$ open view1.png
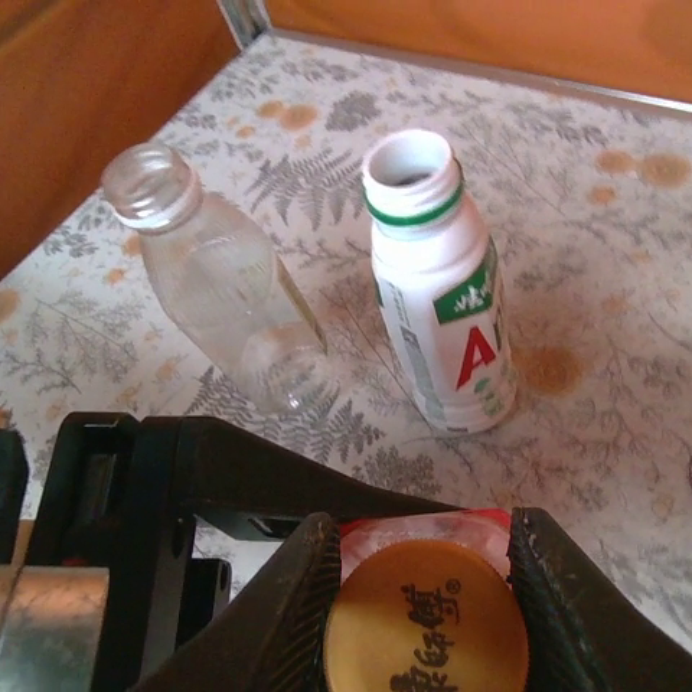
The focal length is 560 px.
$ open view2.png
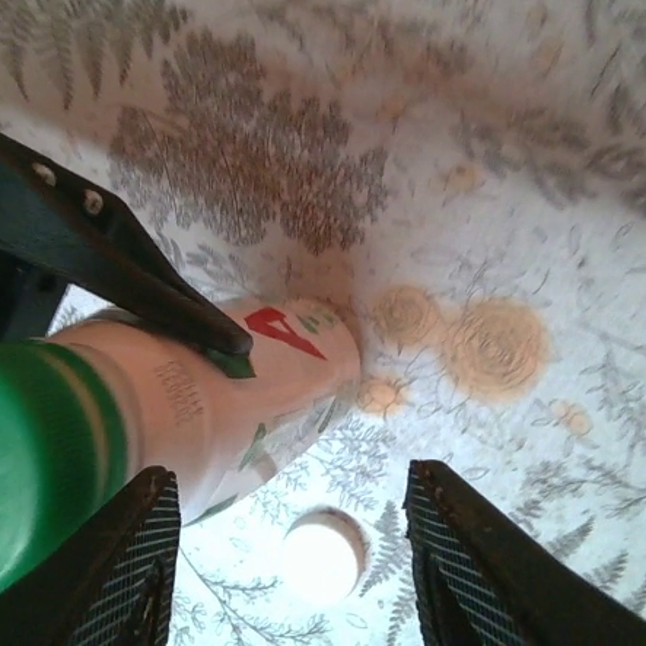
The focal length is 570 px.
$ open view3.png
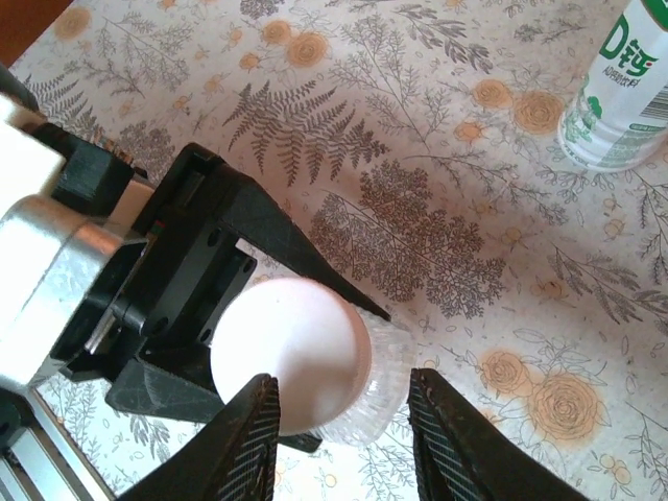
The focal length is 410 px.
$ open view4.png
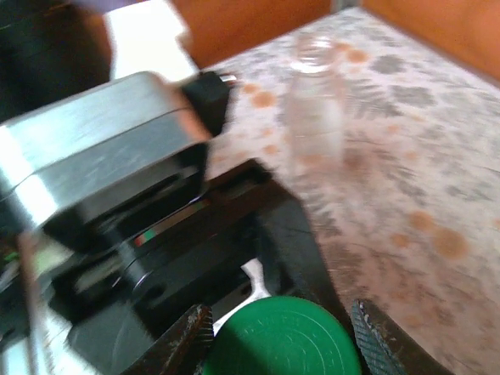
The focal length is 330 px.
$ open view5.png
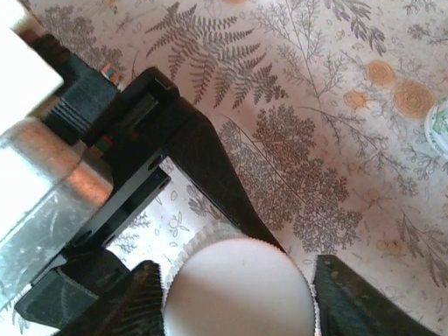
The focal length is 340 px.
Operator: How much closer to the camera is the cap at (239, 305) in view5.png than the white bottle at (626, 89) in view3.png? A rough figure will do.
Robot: 133 millimeters
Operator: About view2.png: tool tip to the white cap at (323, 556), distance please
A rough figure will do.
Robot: roughly 200 millimeters
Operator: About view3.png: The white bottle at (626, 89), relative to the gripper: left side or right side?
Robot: right
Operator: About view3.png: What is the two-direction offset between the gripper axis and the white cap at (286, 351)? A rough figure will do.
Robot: 14 millimeters to the left and 4 millimeters up
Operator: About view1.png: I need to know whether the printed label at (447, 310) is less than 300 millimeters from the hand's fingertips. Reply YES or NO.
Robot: YES
